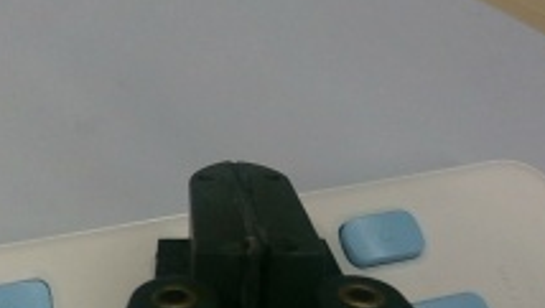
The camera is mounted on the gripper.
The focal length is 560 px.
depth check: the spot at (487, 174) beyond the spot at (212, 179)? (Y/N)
Y

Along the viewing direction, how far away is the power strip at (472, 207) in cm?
14.2 centimeters

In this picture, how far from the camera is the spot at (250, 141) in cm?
17.9 centimeters

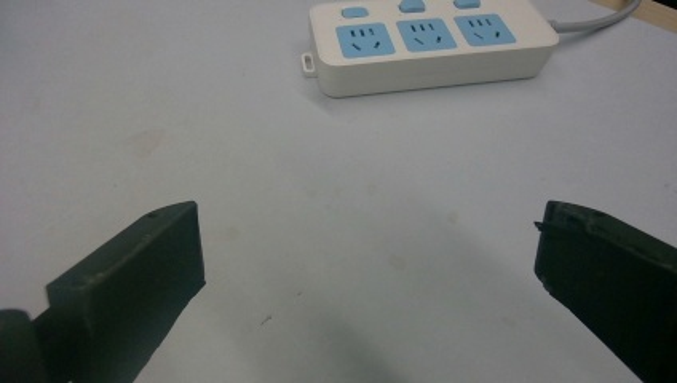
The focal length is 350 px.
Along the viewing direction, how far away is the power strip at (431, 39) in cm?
23.0 centimeters

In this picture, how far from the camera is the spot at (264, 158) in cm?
21.2 centimeters

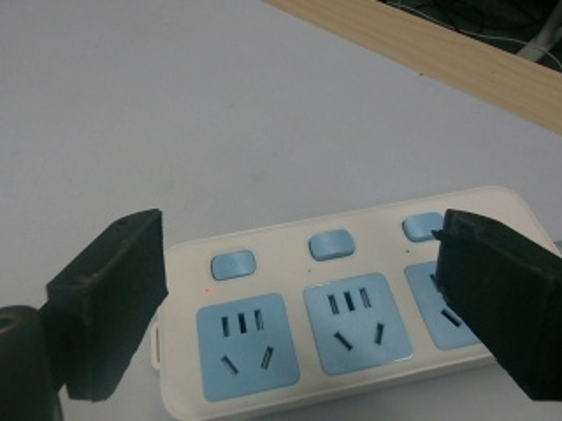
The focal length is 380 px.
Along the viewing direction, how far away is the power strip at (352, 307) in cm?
14.8 centimeters

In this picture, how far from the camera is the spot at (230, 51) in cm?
29.0 centimeters

